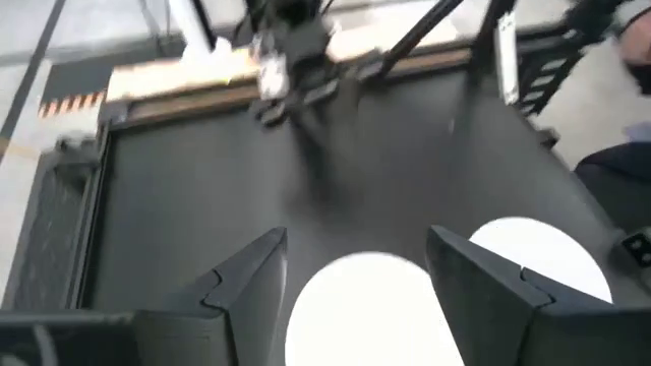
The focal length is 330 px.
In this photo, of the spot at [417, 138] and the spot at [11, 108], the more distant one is the spot at [11, 108].
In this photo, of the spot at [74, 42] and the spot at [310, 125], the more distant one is the spot at [74, 42].
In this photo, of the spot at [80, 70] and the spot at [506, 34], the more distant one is the spot at [80, 70].
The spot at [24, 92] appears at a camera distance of 7 ft.
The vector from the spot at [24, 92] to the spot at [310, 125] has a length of 9 ft.
